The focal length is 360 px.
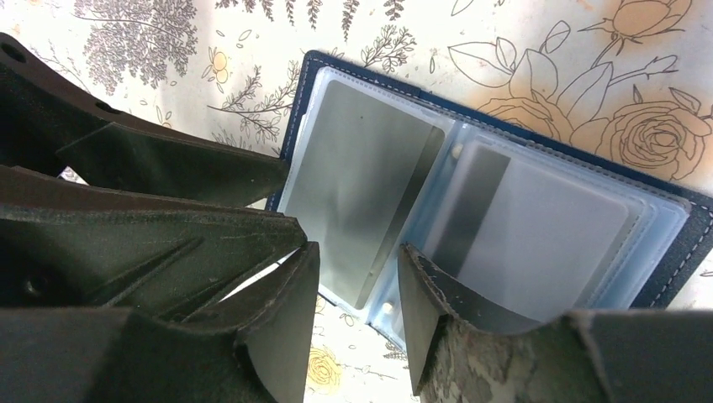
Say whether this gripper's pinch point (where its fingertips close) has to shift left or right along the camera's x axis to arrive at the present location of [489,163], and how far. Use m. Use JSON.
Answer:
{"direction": "right", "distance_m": 0.045}

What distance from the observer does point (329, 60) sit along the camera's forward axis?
16.0cm

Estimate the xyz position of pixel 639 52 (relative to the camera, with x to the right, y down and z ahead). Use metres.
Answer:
(0.085, -0.047, 0.109)

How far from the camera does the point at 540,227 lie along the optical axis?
11.9 cm

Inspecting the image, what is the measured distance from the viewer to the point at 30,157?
136 mm

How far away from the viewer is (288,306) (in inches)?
3.43

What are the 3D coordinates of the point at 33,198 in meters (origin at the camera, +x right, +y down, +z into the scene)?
(-0.087, -0.002, 0.096)

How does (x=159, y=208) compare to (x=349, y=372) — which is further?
(x=349, y=372)

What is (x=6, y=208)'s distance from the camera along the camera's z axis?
0.296 ft

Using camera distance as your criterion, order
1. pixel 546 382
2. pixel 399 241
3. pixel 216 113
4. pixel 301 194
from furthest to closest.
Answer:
pixel 216 113, pixel 301 194, pixel 399 241, pixel 546 382

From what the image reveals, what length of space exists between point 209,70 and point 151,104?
2.24 inches

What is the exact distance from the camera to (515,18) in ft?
0.41

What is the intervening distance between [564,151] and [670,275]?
0.05 metres

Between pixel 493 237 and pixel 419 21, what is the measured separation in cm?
8.6

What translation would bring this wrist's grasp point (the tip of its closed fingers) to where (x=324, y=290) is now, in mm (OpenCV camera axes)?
(-16, 21, 20)

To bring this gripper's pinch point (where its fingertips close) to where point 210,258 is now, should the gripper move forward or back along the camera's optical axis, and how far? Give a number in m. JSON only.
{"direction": "back", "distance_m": 0.024}

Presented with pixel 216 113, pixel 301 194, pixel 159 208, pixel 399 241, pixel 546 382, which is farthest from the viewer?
pixel 216 113

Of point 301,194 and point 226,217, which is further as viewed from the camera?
point 301,194

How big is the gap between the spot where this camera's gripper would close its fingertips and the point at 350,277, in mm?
17

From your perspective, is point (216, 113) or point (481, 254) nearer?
point (481, 254)

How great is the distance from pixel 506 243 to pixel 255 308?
8.7cm

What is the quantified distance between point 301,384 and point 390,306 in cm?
6.0

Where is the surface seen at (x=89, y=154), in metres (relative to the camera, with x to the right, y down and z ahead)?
(-0.109, -0.021, 0.146)

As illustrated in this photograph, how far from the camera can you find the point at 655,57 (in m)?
0.11

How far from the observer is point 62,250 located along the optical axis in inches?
4.25

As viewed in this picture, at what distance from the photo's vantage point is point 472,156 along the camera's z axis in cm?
12.7

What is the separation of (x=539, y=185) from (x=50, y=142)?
0.598 feet
